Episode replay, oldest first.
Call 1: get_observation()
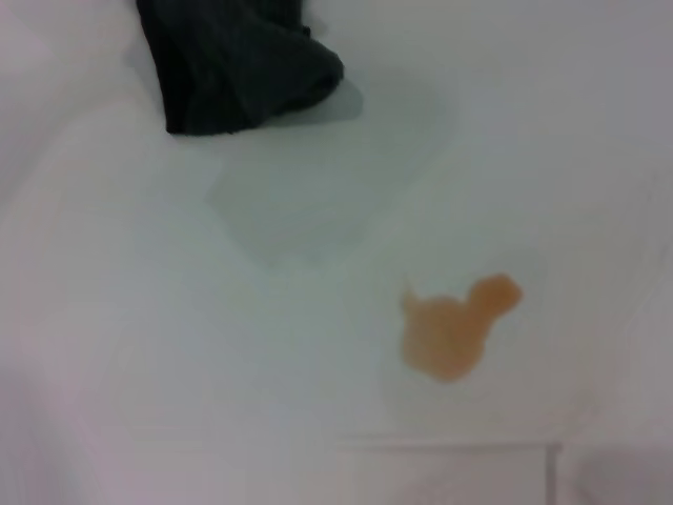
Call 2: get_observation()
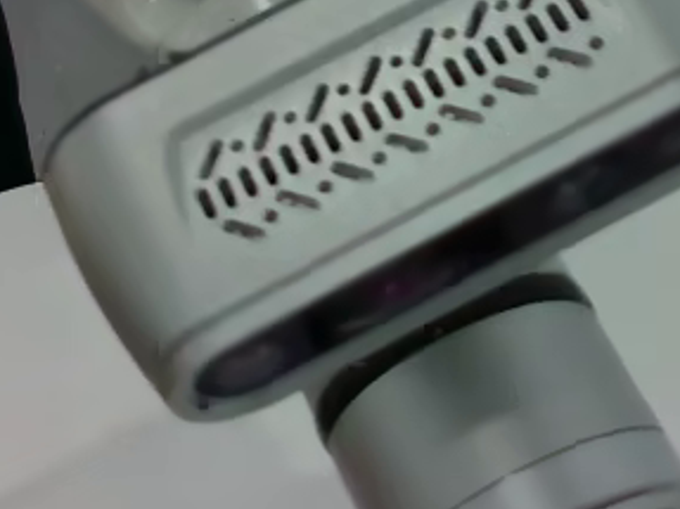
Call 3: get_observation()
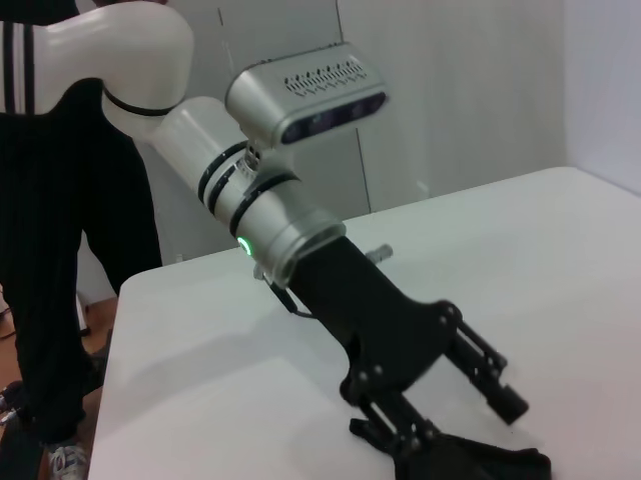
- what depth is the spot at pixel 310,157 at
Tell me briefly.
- The spot at pixel 310,157 sits about 2168mm away.
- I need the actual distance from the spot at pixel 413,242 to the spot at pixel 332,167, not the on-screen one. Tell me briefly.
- Roughly 1559mm.
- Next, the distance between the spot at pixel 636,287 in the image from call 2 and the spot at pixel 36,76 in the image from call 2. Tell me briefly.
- I get 1630mm.
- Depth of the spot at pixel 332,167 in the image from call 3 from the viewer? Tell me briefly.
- Roughly 2203mm.
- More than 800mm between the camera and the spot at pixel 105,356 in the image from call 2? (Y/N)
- N
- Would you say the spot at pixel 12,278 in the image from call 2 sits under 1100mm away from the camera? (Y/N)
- Y
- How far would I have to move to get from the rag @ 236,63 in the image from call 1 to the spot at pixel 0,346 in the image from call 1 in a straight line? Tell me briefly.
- It's about 166mm.
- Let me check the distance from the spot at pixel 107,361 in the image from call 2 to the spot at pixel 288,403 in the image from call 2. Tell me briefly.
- It comes to 88mm.
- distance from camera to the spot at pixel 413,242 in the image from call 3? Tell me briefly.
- 670mm, roughly.
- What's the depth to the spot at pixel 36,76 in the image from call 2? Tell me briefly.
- Somewhere near 2067mm.
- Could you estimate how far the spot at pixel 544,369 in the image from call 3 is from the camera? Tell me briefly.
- Somewhere near 454mm.
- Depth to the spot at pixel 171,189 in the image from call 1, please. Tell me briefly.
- It's roughly 302mm from the lens.
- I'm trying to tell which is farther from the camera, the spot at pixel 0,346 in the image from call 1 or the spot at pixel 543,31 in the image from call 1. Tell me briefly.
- That would be the spot at pixel 543,31 in the image from call 1.
